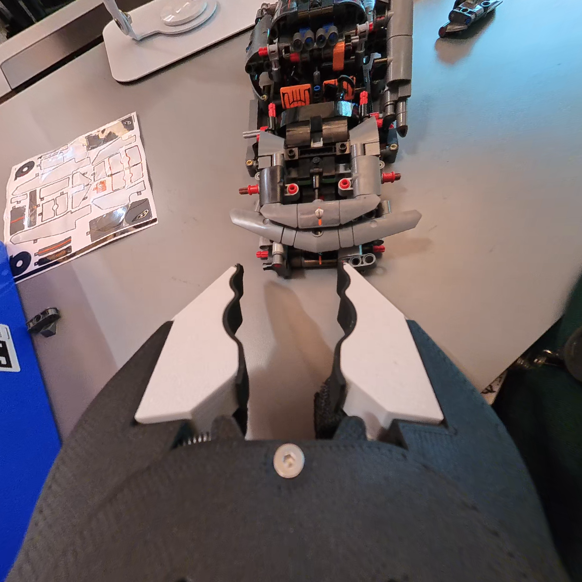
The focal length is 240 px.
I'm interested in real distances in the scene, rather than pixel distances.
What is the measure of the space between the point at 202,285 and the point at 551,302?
220 millimetres

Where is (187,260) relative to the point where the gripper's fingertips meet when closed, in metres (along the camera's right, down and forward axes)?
(-0.081, -0.008, 0.040)

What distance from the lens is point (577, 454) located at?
0.368 ft

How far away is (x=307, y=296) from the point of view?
0.166 meters

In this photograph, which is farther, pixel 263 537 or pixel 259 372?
pixel 259 372

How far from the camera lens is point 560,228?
0.154 metres

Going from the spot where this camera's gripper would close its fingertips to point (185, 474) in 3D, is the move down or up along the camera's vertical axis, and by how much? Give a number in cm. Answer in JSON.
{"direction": "down", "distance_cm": 5.1}

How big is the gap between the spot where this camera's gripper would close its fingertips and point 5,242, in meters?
0.282

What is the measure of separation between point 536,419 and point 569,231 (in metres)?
0.118

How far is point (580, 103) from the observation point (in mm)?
183

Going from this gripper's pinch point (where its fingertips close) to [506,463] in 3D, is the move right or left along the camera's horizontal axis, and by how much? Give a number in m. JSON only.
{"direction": "right", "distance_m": 0.046}

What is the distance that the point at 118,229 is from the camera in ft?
0.696

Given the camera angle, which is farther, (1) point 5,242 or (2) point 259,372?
(1) point 5,242

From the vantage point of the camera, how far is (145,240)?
0.205 meters

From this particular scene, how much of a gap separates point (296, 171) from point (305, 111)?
0.043 m

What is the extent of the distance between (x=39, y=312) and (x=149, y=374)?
20.4 cm

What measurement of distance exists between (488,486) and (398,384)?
25 millimetres

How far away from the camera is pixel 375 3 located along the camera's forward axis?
0.172 metres

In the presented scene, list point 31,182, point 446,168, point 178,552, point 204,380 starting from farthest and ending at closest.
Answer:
point 31,182 → point 446,168 → point 204,380 → point 178,552

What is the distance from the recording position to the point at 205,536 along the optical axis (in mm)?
40

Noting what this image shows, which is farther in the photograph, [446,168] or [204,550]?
[446,168]

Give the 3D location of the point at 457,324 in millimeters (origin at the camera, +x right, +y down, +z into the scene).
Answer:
(99, 20, 145)

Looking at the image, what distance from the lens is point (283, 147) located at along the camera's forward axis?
155mm

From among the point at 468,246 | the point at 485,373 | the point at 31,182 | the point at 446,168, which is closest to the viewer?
the point at 485,373

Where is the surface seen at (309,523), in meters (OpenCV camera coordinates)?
(0.003, 0.039, 0.041)

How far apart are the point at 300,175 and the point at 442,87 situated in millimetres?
170

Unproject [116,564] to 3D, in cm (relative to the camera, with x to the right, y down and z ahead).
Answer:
(-2.7, 4.2, 3.7)
